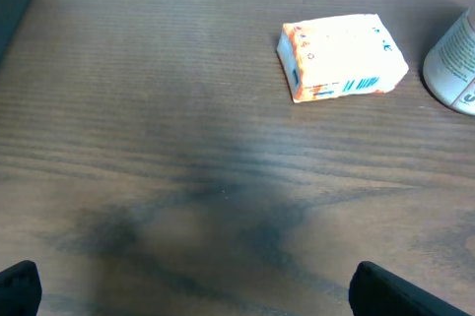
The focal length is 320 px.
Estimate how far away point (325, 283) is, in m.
0.178
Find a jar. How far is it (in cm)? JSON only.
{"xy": [464, 70], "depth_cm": 20.5}
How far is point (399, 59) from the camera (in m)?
0.209
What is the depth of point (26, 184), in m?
0.203
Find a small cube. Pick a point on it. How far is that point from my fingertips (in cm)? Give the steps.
Where the fingertips would meet: pixel (191, 279), depth ≈ 9.5 cm
Small cube: pixel (342, 58), depth ≈ 20.8 cm
Forward = object depth − fingertip depth = 20.8 − 9.5 = 11.3 cm
Right of the fingertips ≈ 9.8 cm
Down from the fingertips ≈ -10.4 cm
Distance = √(forward² + right² + down²) = √(11.3² + 9.8² + (-10.4)²) = 18.2 cm
